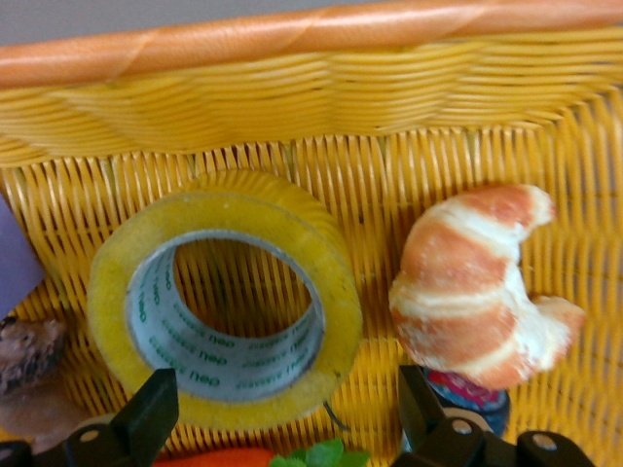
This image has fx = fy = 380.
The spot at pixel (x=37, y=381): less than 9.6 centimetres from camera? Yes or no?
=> No
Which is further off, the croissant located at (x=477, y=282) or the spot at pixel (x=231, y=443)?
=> The spot at pixel (x=231, y=443)
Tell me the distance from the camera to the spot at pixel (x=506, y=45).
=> Approximately 11.1 centimetres
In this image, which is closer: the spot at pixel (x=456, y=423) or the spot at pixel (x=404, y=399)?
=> The spot at pixel (x=456, y=423)
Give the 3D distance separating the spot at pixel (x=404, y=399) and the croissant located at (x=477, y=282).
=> Approximately 5.4 centimetres
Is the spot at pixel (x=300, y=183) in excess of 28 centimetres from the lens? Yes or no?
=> No
